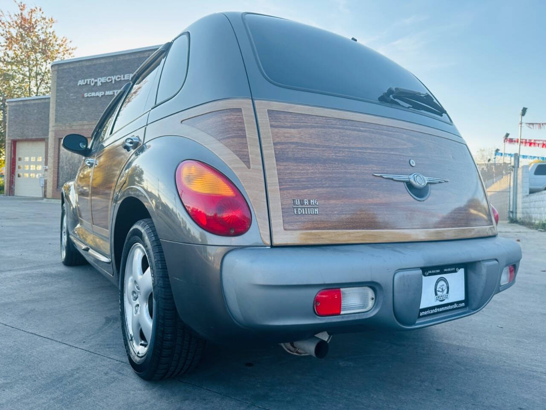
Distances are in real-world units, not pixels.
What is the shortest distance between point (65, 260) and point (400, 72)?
12.0ft

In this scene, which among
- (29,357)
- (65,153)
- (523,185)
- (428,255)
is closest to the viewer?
(428,255)

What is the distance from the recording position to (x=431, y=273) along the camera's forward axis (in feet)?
6.04

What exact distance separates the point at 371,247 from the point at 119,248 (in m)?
1.46

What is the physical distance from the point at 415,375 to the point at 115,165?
1.98m

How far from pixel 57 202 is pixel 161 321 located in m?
19.6

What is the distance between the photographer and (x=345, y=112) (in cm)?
199

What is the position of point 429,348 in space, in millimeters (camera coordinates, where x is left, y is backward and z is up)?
(-916, -2611, -837)

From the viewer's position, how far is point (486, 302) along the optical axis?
2.07 metres

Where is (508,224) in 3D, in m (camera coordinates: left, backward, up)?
(-6.77, -12.83, -0.57)

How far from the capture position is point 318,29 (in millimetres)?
2516

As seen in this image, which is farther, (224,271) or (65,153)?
(65,153)

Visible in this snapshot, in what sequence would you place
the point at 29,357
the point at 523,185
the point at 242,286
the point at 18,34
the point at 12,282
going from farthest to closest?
the point at 18,34 → the point at 523,185 → the point at 12,282 → the point at 29,357 → the point at 242,286

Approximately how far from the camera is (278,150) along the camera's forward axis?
68.7 inches

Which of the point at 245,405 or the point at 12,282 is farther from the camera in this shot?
the point at 12,282

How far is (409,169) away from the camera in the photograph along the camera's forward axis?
2.01 metres

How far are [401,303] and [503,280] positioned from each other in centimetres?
84

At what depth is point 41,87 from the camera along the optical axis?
30.8m

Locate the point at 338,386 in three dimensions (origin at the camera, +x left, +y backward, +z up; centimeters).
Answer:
(-30, -203, -82)

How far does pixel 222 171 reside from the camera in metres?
1.67

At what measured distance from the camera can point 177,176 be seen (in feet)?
5.77

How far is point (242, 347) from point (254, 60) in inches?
47.3

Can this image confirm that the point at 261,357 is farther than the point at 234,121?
Yes
